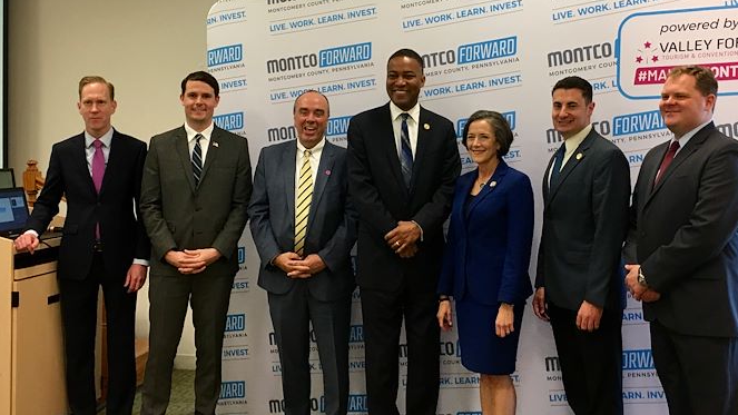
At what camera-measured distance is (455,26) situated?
322 cm

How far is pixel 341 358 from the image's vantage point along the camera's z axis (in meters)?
3.01

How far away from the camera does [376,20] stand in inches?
131

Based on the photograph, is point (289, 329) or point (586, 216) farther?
point (289, 329)

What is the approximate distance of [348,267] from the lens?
3.03 meters

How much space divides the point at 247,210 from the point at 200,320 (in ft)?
2.04

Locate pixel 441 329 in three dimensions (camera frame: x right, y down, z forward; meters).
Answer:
(0.38, 0.65, 3.15)

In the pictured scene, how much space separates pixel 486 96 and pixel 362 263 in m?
1.14

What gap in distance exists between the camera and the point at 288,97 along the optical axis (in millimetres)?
3466

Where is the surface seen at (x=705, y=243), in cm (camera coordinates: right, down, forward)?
(119, 13, 209)

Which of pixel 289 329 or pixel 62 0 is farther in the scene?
pixel 62 0

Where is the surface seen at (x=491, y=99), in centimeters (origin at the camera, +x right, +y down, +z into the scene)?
(66, -58, 318)

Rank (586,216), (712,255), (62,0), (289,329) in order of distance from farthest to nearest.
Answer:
(62,0), (289,329), (586,216), (712,255)

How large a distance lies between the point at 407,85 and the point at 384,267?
0.90 meters

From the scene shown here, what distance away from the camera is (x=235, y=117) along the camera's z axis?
353 cm

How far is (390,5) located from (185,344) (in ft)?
9.16

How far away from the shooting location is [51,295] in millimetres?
2978

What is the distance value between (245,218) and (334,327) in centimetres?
73

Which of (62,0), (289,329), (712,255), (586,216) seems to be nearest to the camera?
(712,255)

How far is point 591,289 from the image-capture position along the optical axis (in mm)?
2435

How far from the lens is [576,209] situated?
8.27ft

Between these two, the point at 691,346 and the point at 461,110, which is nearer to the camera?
the point at 691,346

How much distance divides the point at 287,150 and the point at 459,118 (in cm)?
95
